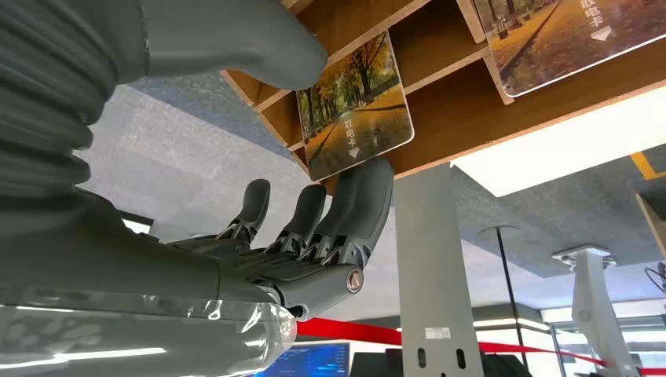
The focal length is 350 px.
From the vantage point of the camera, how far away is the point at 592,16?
3.39 inches

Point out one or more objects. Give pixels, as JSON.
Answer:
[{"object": "card", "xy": [355, 107]}, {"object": "wooden divider box", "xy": [463, 101]}]
